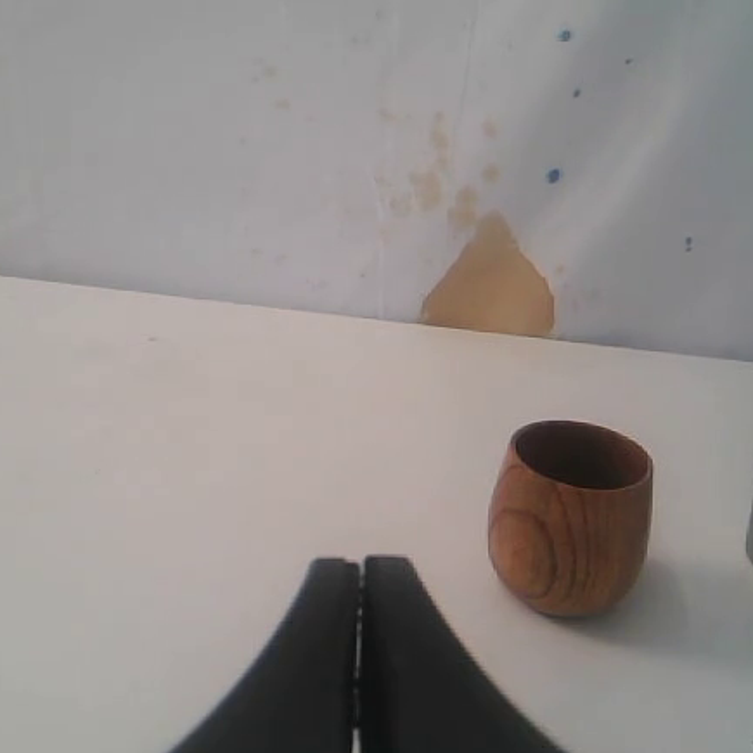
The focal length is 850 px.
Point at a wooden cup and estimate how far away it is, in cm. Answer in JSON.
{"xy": [573, 492], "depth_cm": 30.4}
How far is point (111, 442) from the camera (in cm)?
44.9
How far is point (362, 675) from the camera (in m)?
0.097
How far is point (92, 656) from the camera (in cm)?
31.0
